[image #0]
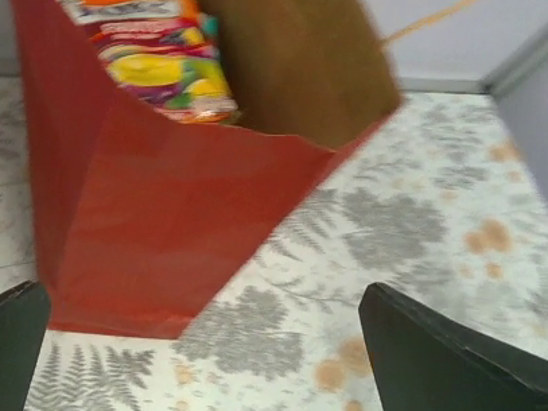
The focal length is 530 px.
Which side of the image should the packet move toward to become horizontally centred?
Right.
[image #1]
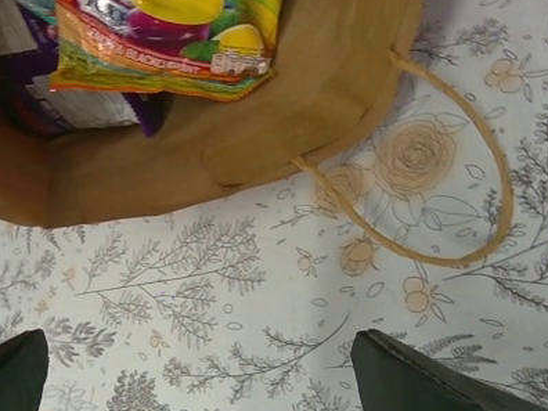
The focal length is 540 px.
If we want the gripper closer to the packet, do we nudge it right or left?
Left.
